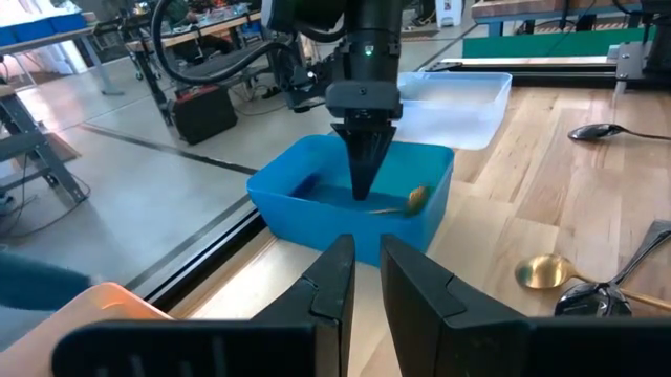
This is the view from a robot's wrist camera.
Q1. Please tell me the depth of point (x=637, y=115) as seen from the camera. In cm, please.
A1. 45.5 centimeters

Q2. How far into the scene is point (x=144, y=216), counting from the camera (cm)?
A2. 212.0 centimeters

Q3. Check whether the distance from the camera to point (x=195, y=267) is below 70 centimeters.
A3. Yes

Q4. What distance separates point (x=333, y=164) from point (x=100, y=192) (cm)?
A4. 275.1 centimeters

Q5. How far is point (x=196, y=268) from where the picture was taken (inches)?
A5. 13.0 inches

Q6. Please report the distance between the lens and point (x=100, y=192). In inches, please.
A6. 99.5 inches

